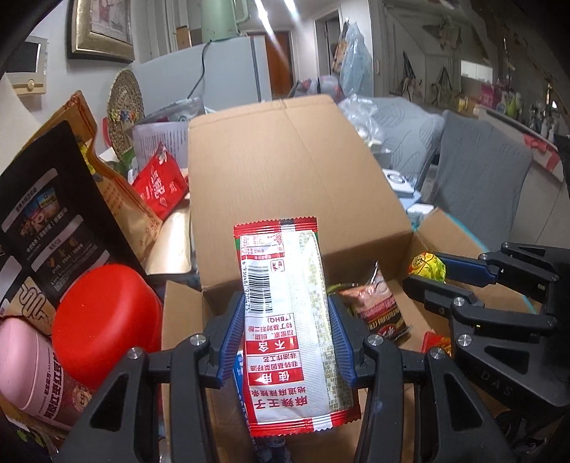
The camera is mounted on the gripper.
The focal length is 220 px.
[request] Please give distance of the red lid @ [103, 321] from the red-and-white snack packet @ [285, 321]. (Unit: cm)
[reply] 10.9 centimeters
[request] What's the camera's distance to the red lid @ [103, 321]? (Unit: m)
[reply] 0.090 meters
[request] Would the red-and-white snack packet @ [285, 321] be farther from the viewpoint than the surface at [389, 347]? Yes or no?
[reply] yes
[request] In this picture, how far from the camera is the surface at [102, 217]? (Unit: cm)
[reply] 15.6 centimeters
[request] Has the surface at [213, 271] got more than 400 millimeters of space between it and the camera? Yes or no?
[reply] no
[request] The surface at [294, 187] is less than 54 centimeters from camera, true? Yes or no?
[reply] yes
